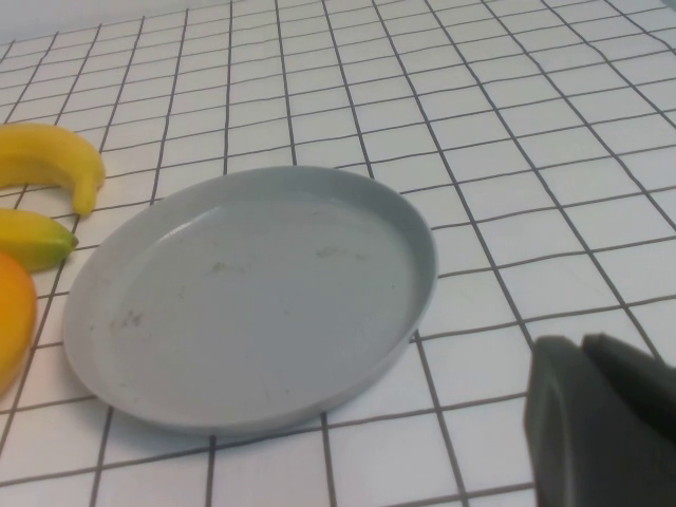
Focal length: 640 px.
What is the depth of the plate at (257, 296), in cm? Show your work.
Physical size ≈ 18.7 cm
Opposite edges: (69, 360), (433, 244)
Size in the image = √((433 - 69)² + (360 - 244)²) = 382 px
Distance from the camera = focal length · physical size / size in the image = 640 · 18.7 / 382 = 31.3 cm
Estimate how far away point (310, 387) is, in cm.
28.9
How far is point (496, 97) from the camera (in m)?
0.46
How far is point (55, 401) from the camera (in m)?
0.31
